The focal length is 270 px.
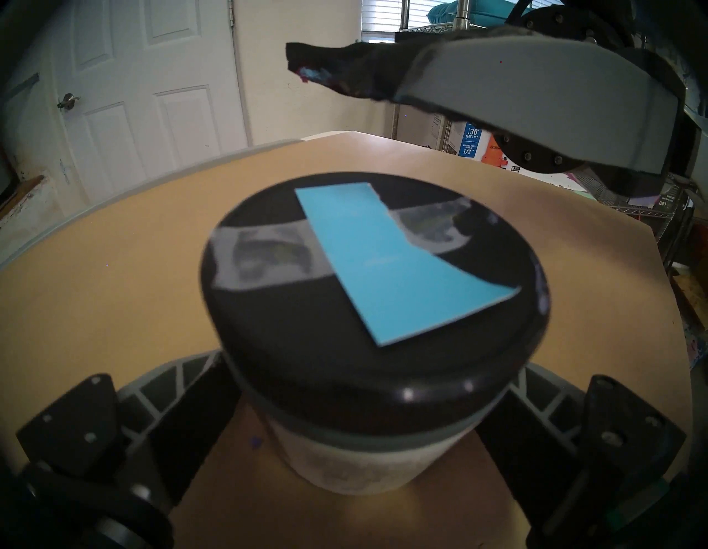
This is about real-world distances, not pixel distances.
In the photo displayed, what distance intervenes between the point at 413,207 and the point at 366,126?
106.3 cm

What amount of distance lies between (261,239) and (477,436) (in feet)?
0.352

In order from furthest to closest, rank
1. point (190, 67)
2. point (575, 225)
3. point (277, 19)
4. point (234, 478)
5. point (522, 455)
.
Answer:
point (190, 67)
point (277, 19)
point (575, 225)
point (234, 478)
point (522, 455)

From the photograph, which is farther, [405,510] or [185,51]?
[185,51]

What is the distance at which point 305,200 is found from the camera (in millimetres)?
64

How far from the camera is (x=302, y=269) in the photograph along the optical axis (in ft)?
0.156

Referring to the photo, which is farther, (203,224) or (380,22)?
(380,22)

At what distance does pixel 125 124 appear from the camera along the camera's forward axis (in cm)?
86.5

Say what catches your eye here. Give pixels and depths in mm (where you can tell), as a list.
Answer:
- blue tape strip (391, 260): 50 mm
- paint jar (359, 456)

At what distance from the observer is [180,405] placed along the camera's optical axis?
0.211ft

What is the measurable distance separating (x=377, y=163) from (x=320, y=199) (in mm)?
287

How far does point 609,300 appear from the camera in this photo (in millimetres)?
160

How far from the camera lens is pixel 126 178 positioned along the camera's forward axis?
3.296ft

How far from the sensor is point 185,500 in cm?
7.4

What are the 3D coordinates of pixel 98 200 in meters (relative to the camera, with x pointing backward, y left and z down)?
(-1.033, 1.177, -0.339)

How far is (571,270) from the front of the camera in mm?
182

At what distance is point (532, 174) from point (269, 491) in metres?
0.926

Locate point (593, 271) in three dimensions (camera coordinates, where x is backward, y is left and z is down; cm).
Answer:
(-18.4, -18.6, -0.2)
